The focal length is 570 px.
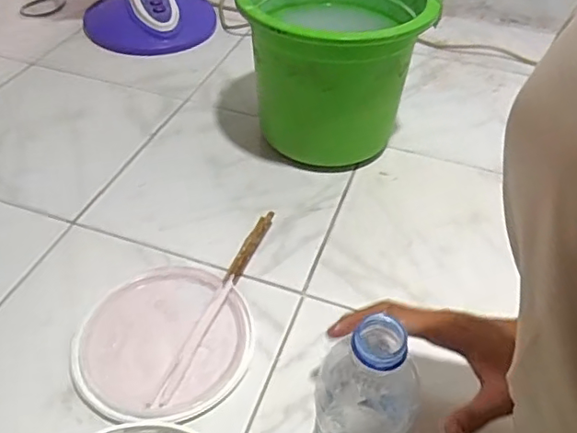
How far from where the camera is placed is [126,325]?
1.988 feet

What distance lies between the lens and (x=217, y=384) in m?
0.563

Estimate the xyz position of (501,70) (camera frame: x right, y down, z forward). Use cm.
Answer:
(39.2, -27.0, 102.7)

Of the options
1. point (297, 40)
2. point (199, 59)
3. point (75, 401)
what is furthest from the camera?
point (199, 59)

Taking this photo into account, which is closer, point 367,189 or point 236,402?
point 236,402

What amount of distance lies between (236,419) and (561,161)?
0.436 m

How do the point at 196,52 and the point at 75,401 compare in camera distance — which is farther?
the point at 196,52

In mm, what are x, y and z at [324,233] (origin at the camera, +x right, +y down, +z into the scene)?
(44, 20, 711)

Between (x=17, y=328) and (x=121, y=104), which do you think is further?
(x=121, y=104)

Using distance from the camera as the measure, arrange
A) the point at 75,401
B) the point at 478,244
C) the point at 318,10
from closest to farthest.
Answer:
the point at 75,401
the point at 478,244
the point at 318,10

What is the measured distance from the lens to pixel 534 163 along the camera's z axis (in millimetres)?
200

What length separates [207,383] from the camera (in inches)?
22.14

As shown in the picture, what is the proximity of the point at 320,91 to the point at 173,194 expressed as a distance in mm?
234

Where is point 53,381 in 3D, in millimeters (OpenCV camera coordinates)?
(-225, 156, 560)

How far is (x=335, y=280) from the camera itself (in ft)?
2.177

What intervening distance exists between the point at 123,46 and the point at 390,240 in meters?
0.633

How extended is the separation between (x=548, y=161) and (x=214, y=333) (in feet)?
1.516

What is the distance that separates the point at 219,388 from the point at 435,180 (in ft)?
1.374

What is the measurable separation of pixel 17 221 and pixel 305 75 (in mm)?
405

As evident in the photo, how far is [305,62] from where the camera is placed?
654 mm

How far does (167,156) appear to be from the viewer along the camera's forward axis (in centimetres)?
79.9

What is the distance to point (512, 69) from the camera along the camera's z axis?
102.7 cm

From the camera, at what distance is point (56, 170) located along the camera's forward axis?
2.607 feet
